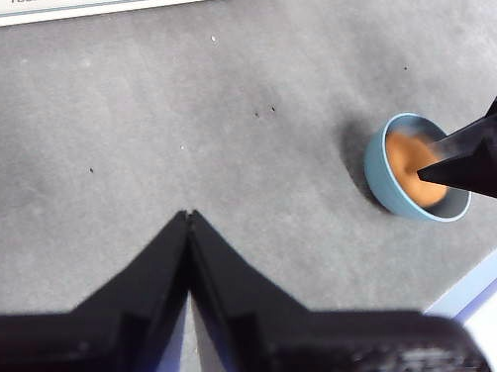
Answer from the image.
What lateral correction lines the TCP up with the bowl at <413, 169> in inches?
9.1 in to the right
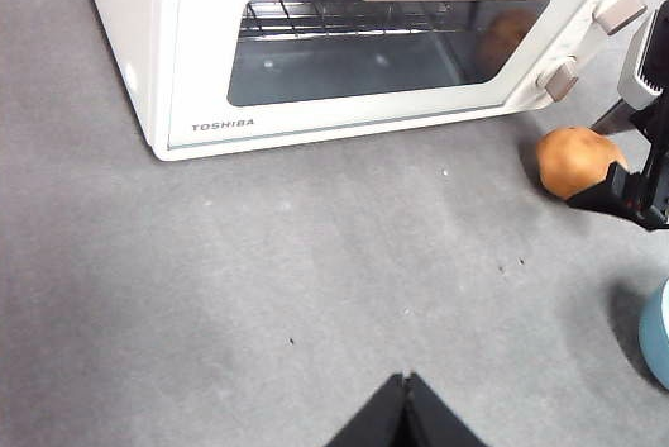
What lateral correction lines the TCP up with the orange-brown potato at <574, 161> in inches?
5.8 in to the right
